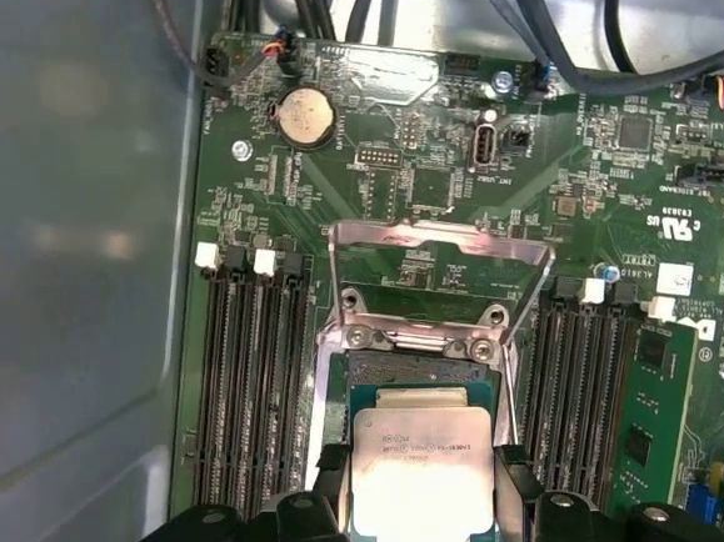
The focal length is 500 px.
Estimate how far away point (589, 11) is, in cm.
19.5
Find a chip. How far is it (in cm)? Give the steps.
Position in the image: (634, 128)
Opposite edges: (619, 131), (651, 135)
Span in the image = √((651 - 619)² + (135 - 131)²) = 32 px
Physical span ≈ 1.2 cm
Depth = focal length · physical span / span in the image = 500 · 1.2 / 32 = 18.8 cm
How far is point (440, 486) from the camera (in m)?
0.149
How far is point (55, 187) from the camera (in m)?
0.116
